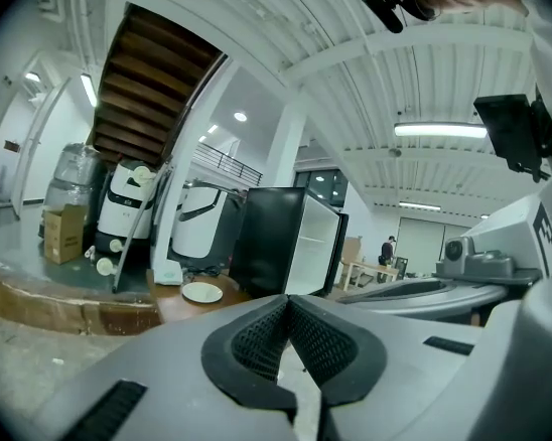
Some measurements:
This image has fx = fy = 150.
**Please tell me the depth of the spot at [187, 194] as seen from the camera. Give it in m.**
1.880 meters

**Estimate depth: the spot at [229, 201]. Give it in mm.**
2022 millimeters

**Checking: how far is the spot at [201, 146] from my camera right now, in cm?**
757.9 centimeters

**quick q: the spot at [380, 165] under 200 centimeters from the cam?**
no

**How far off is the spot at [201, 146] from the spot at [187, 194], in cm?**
742.3 centimeters

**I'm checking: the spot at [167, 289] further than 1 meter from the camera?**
no

